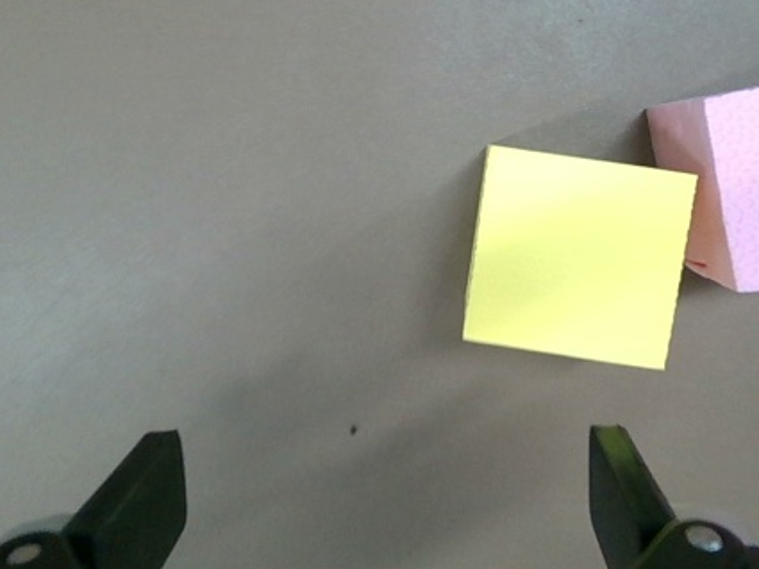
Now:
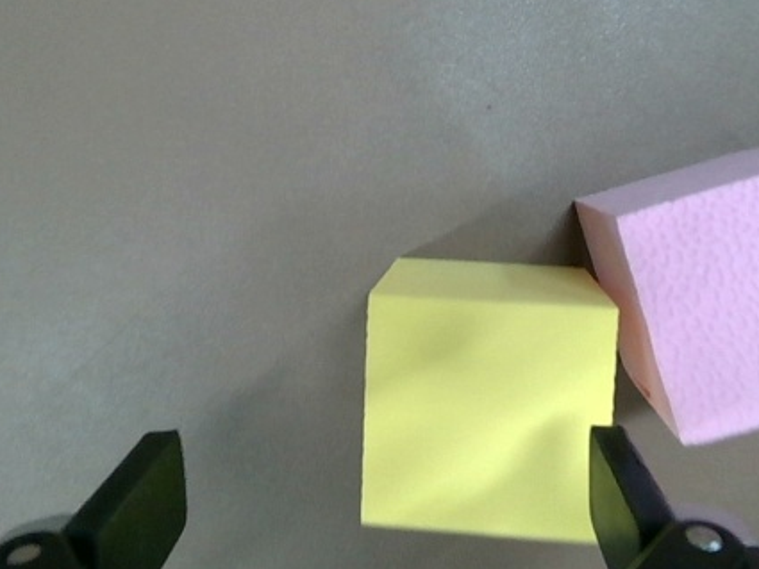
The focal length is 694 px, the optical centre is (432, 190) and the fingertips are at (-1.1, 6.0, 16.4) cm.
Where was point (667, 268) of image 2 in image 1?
[740, 144]
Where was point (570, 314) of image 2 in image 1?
[657, 177]
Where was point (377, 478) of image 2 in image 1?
[481, 302]
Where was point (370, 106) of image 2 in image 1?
[477, 9]
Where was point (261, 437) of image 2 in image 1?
[348, 292]
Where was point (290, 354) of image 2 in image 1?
[382, 219]
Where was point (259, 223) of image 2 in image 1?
[368, 103]
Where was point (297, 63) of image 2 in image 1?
out of view
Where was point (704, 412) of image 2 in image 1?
[758, 266]
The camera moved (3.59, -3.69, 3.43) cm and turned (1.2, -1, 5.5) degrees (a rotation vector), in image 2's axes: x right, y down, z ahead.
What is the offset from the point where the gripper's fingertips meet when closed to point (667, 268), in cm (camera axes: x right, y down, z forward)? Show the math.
Match in image 1: (740, 144)
Lens distortion: small
Without the rotation = (740, 144) rotated by (-1.2, 1, -5.5) degrees = (749, 128)
Shift in y = 128 - 268 = -140 px
Pixels from centre = 128 - 190 = -62 px
Depth = (focal length · move down - pixels from centre · move ahead) / shift = (694 · (-3.69) - (-62) · 3.43) / (-140) = (-2560.86 - (-212.66)) / (-140) = -2348.2 / (-140) = 16.8 cm
Right of the camera = (x - centre x) · depth / focal length = (667 - 432) · 16.8 / 694 = 5.7 cm
Down from the camera = (y - centre y) · depth / focal length = (268 - 190) · 16.8 / 694 = 1.9 cm
Offset = (right, down, depth) - fingertips = (5.7, 1.9, 16.8) - (-1.1, 6.0, 16.4) = (6.8, -4.1, 0.4) cm
Would closing now pinch that exact spot? no
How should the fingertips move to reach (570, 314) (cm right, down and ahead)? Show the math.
Match in image 1: (657, 177)
Lens distortion: small
Without the rotation = (657, 177) rotated by (-1.2, 1, -5.5) degrees = (669, 169)
Shift in y = 169 - 314 = -145 px
Pixels from centre = 169 - 190 = -21 px
Depth = (focal length · move down - pixels from centre · move ahead) / shift = (694 · (-3.69) - (-21) · 3.43) / (-145) = (-2560.86 - (-72.03)) / (-145) = -2488.83 / (-145) = 17.2 cm
Right of the camera = (x - centre x) · depth / focal length = (570 - 432) · 17.2 / 694 = 3.4 cm
Down from the camera = (y - centre y) · depth / focal length = (314 - 190) · 17.2 / 694 = 3.1 cm
Offset = (right, down, depth) - fingertips = (3.4, 3.1, 17.2) - (-1.1, 6.0, 16.4) = (4.5, -2.9, 0.8) cm
Would closing now pinch that exact spot? no
